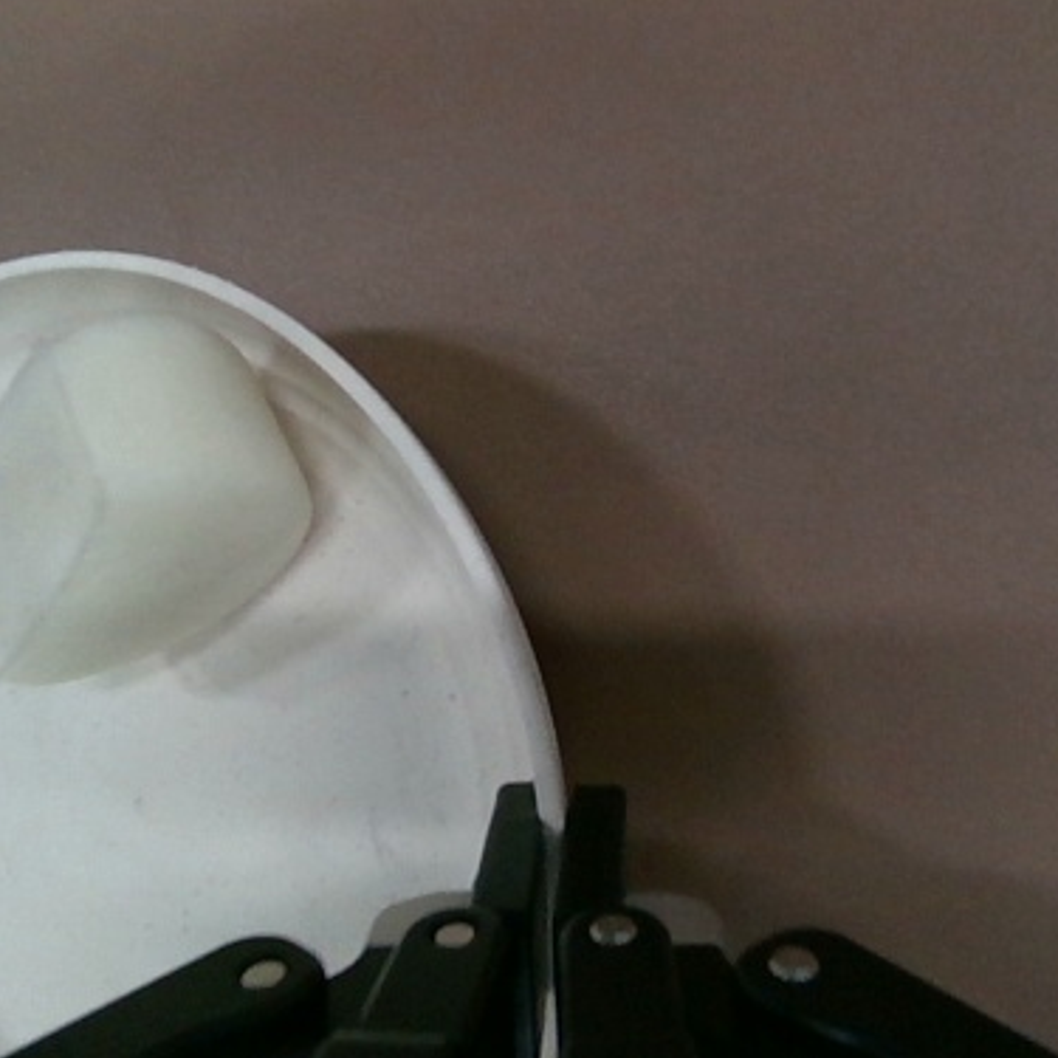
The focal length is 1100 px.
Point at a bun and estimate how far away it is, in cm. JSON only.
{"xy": [134, 500], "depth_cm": 18.4}
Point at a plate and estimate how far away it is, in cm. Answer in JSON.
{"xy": [150, 898], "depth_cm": 21.9}
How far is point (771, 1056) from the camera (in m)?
0.10
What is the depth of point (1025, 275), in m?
0.17
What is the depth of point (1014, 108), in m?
0.17
